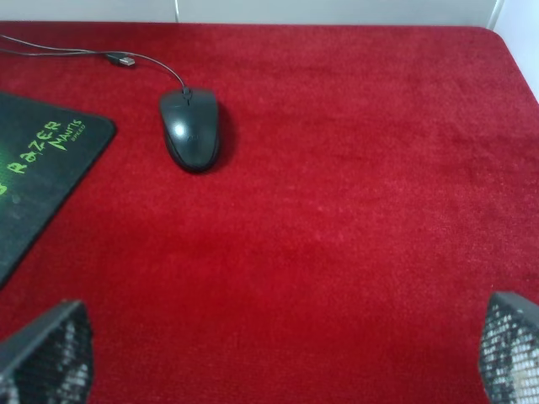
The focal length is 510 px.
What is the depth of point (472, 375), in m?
0.365
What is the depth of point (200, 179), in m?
0.479
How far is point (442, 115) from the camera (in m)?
0.551
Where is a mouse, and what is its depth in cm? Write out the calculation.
Position in the image: (189, 109)
Edges: (165, 133), (217, 126)
Size in the image = √((217 − 165)² + (133 − 126)²) = 52 px
True size ≈ 4.8 cm
Distance from the camera = focal length × true size / size in the image = 510 × 4.8 / 52 = 47.1 cm
